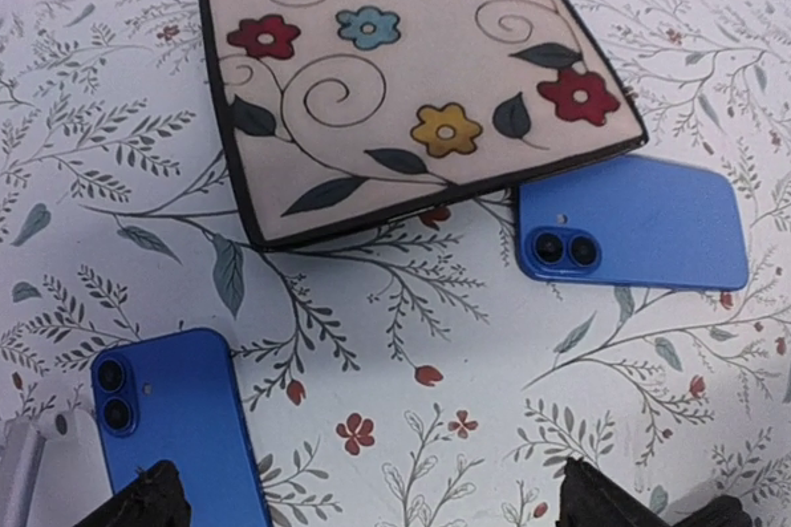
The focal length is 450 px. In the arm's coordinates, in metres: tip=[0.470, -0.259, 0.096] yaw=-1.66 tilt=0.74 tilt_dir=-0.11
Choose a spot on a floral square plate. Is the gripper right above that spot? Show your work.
Floral square plate: at (402, 71)
Spot straight below the gripper: (369, 448)
Gap right in the image ≈ 0.018 m
Gap up in the image ≈ 0.182 m
Image right, in the arm's axes = (cos(yaw), sin(yaw)) = (cos(-1.66), sin(-1.66)) = (-0.089, -0.996)
Image up, in the arm's axes = (-sin(yaw), cos(yaw)) = (0.996, -0.089)
Move = gap right * image right + gap up * image up = 0.018 * (-0.089, -0.996) + 0.182 * (0.996, -0.089) = (0.180, -0.034) m
New position = tip + move = (0.470, -0.259) + (0.180, -0.034) = (0.650, -0.293) m
Distance to move = sqrt(0.180^2 + (-0.034)^2) = 0.183 m
Lined up (within 0.02 m)? 0.183 >= 0.02, so no
